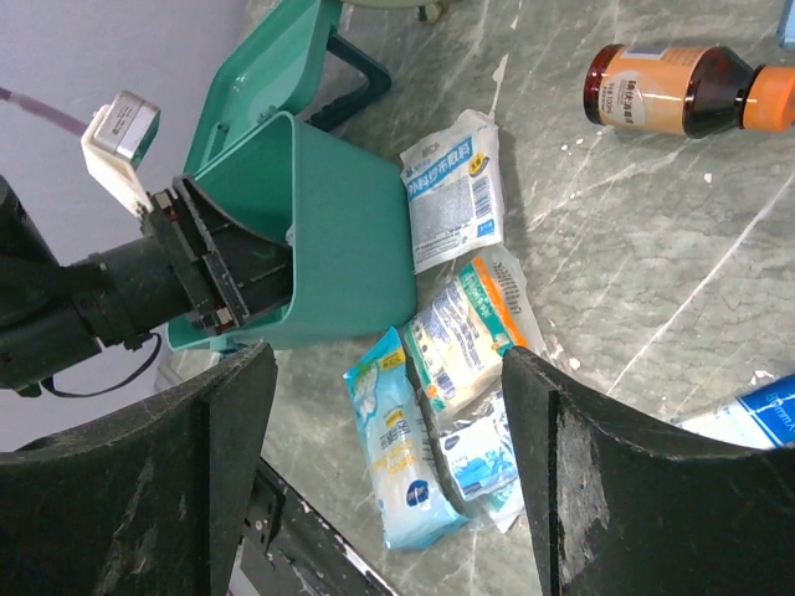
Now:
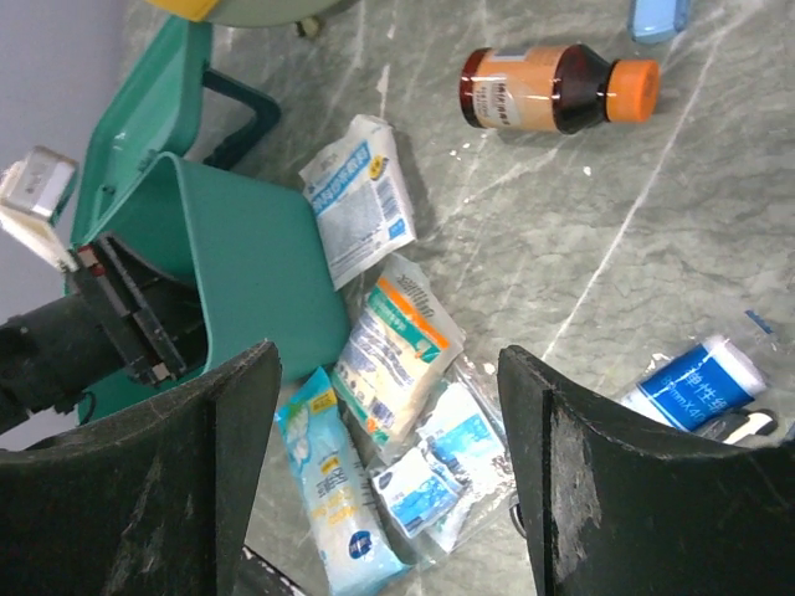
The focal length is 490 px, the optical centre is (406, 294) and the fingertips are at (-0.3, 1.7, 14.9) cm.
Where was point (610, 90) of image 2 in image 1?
[751, 97]
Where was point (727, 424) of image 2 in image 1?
out of view
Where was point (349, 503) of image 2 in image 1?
[410, 453]
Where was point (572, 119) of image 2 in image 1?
[701, 123]
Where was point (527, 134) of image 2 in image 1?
[647, 135]
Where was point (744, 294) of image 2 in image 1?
out of view
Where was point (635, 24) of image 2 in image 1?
[786, 29]
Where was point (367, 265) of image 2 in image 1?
[450, 256]
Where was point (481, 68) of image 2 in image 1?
[612, 64]
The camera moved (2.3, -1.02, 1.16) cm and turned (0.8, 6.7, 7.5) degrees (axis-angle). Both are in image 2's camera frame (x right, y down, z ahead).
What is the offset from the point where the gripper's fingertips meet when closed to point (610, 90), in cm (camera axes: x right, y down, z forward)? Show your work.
Match in image 1: (751, 97)
Lens distortion: small
With the camera's turn undone = (751, 97) rotated by (-0.8, -6.7, -7.5) degrees = (645, 81)
Shift in x = 645 - 610 = 35 px
Pixels from centre = 645 - 406 = 239 px
Depth = (focal length × move right - pixels from centre × move ahead) / shift = (490 × 2.3 - 239 × 1.16) / 35 = (1127 - 277.24) / 35 = 849.76 / 35 = 24.3 cm
Right of the camera = (x - centre x) × depth / focal length = (610 - 406) × 24.3 / 490 = 10.1 cm
Down from the camera = (y - centre y) × depth / focal length = (90 - 294) × 24.3 / 490 = -10.1 cm
Offset = (right, down, depth) - fingertips = (10.1, -10.1, 24.3) - (-0.3, 1.7, 14.9) = (10.4, -11.8, 9.4) cm
Between the fingers? no
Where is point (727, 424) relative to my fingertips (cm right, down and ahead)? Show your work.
Match in image 1: out of view, so can't triangulate
Depth by eye ≈ 21.8 cm
Right of the camera ≈ 14.5 cm
Down from the camera ≈ 5.8 cm
Offset = (right, down, depth) - fingertips = (14.5, 5.8, 21.8) - (-0.3, 1.7, 14.9) = (14.8, 4.1, 6.9) cm
Between the fingers? no
